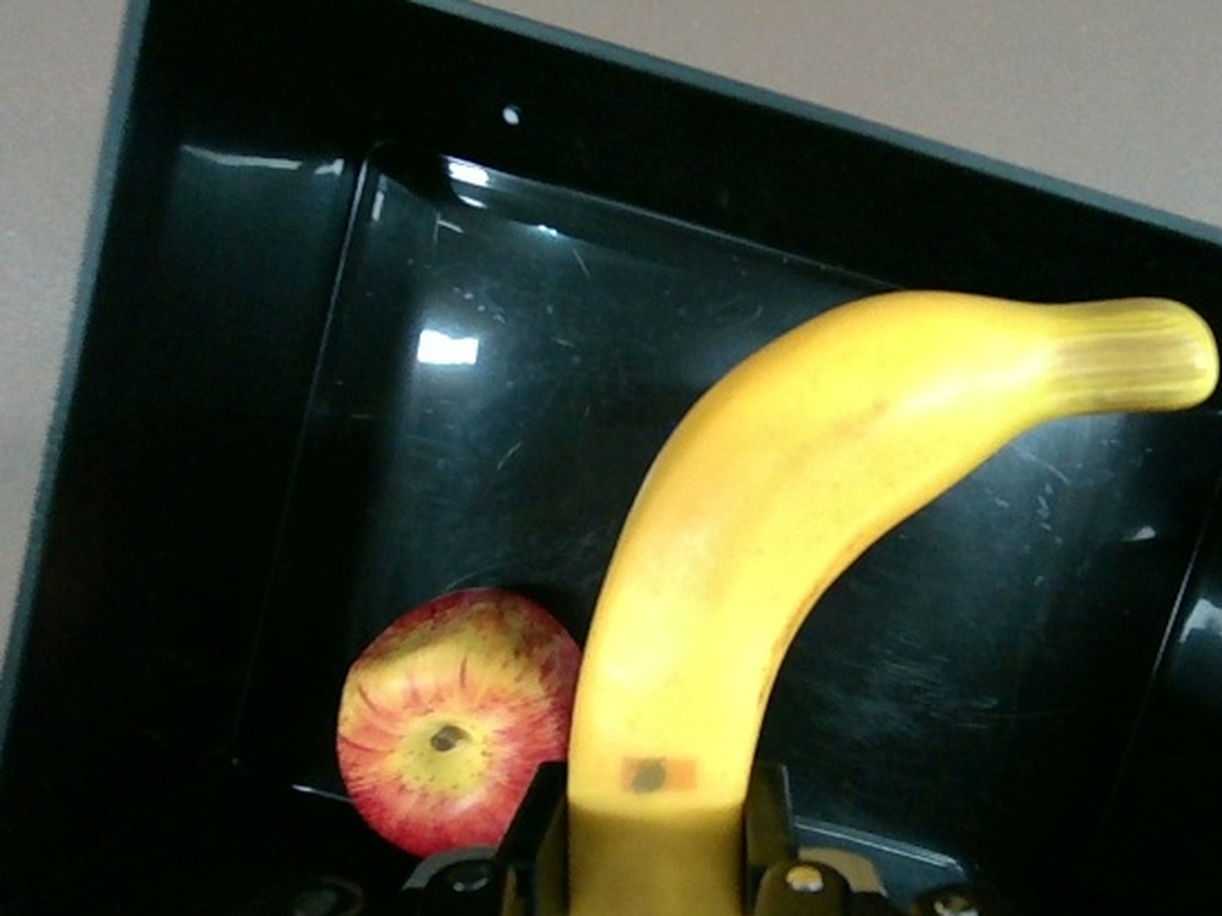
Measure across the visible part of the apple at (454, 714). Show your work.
Actual size ≈ 7.5 cm
Edges: (369, 826), (537, 606)
Size in pixels = √((537 − 369)² + (826 − 606)²) = 277 px
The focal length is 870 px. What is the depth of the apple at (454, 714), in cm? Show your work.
Depth = focal length × actual size ÷ size in pixels = 870 × 7.5 ÷ 277 = 23.6 cm
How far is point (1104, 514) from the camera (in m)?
0.291
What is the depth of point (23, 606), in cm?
19.0
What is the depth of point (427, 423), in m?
0.285
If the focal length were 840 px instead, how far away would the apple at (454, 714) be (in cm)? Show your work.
Depth = focal length × actual size ÷ size in pixels = 840 × 7.5 ÷ 277 = 22.7 cm
